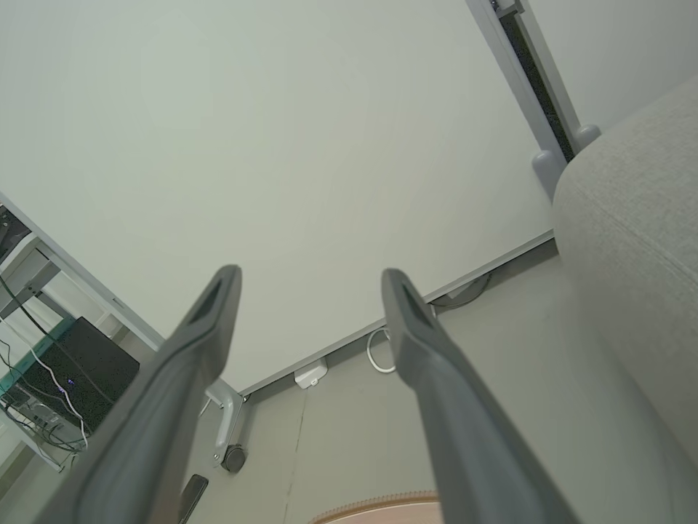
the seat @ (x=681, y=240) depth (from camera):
11 inches
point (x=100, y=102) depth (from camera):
25 inches
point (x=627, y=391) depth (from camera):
21 inches
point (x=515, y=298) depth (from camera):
31 inches
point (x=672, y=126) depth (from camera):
14 inches
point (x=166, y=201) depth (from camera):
29 inches
